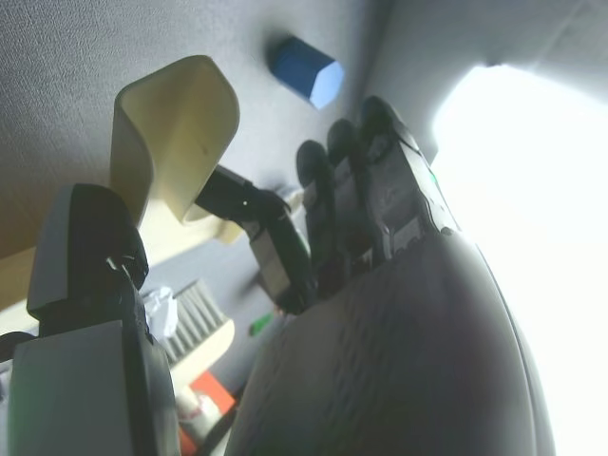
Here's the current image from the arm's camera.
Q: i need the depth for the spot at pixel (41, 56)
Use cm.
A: 10.7
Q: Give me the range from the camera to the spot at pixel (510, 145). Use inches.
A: 9.5
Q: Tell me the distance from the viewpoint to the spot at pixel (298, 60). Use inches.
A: 7.4
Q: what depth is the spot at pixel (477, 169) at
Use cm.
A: 27.5
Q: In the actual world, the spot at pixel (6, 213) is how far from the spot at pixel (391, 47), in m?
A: 0.291
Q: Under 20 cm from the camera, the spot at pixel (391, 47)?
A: no
